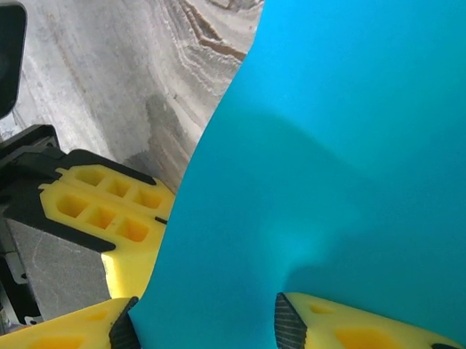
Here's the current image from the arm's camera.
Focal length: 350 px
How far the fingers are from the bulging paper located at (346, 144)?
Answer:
5.6 centimetres
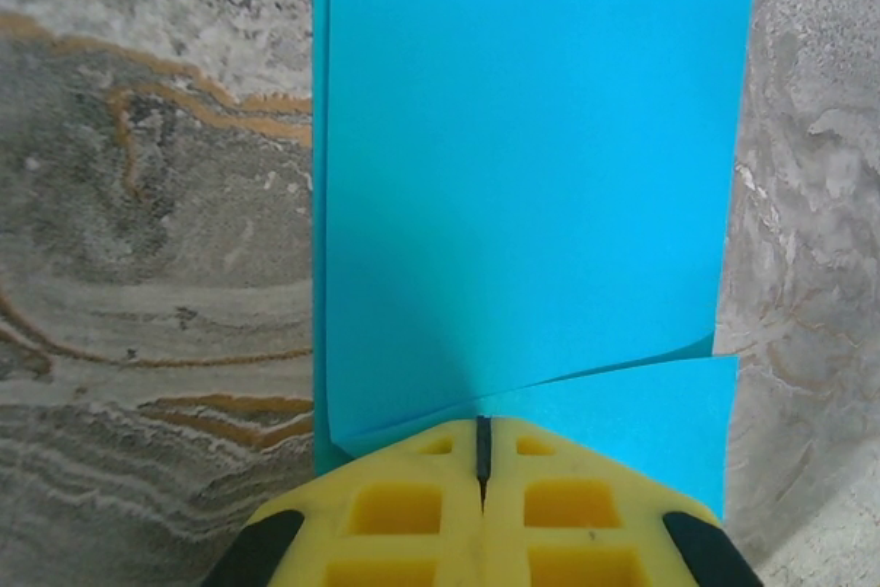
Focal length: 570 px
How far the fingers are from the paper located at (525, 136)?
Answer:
5.2 centimetres
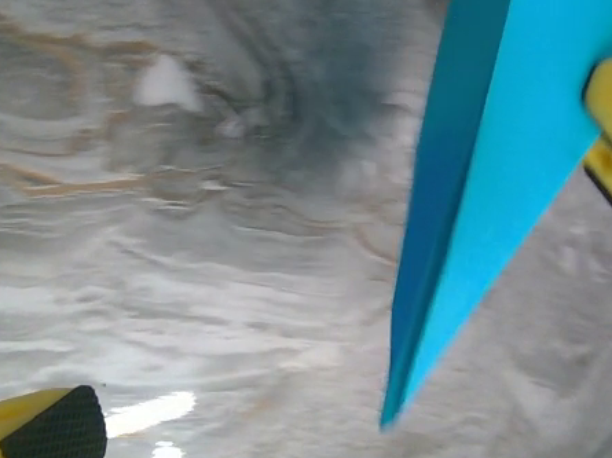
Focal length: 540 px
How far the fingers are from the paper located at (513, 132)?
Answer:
9.6 centimetres
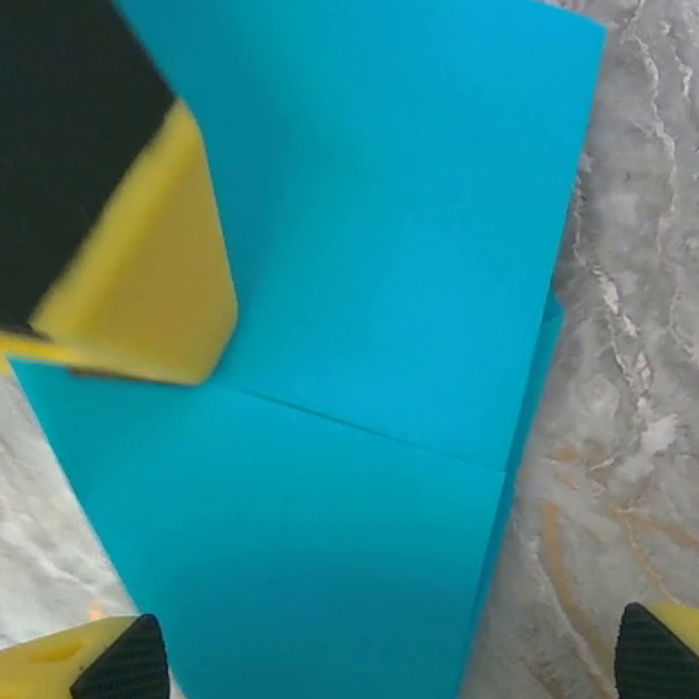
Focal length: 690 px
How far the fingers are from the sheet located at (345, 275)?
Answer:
6.7 centimetres
